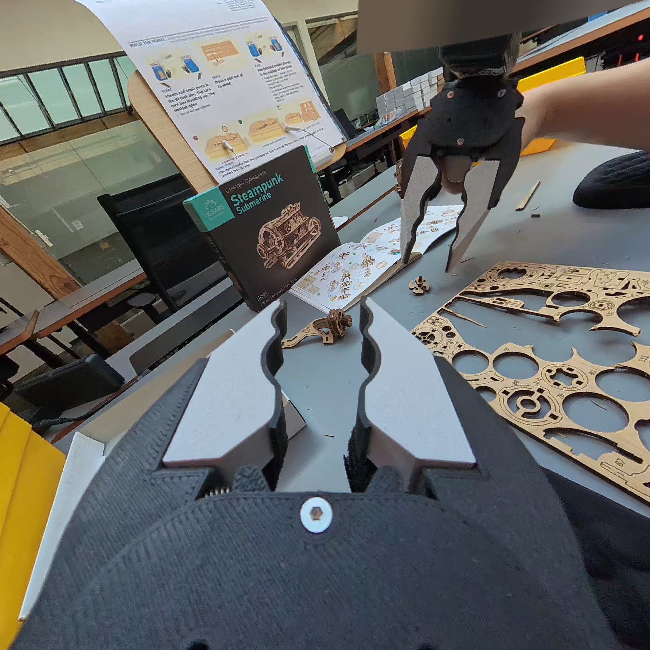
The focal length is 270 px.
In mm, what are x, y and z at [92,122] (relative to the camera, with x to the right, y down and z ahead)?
(-2767, -2409, 3242)

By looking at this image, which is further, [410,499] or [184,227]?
[184,227]

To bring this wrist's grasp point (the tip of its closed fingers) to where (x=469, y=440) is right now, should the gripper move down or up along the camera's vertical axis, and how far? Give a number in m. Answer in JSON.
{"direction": "down", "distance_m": 0.043}

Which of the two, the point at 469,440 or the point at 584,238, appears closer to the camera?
the point at 469,440

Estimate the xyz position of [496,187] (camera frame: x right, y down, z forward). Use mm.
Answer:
(153, -123, 244)

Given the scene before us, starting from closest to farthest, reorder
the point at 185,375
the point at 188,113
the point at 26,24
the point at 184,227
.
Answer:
1. the point at 185,375
2. the point at 188,113
3. the point at 184,227
4. the point at 26,24

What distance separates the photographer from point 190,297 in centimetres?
125.9

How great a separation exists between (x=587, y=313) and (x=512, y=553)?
23.2 centimetres

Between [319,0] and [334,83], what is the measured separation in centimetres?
103.1

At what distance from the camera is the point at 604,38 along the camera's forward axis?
1150 mm

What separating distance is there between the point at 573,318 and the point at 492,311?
0.053 meters

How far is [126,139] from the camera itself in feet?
11.320

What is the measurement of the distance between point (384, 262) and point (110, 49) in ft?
14.846

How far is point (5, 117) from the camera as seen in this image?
2.849 meters

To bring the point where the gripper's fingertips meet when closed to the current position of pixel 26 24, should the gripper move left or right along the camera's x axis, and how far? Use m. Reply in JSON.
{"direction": "left", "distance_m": 2.772}

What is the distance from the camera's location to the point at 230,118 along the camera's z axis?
455mm

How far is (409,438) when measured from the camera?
0.220 feet

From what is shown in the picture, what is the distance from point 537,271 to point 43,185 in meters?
4.657

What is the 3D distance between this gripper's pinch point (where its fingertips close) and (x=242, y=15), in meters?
0.629

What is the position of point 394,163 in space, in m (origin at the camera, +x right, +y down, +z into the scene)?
(0.796, -1.860, 3.137)

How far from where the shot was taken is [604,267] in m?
0.234

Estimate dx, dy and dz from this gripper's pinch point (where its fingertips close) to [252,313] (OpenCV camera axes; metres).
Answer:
(-0.113, -0.004, 0.274)

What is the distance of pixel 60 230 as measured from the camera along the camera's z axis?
10.543 feet

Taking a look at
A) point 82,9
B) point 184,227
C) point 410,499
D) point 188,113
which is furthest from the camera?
point 82,9

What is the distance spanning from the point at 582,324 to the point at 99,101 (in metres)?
4.938

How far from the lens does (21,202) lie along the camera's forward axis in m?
2.997
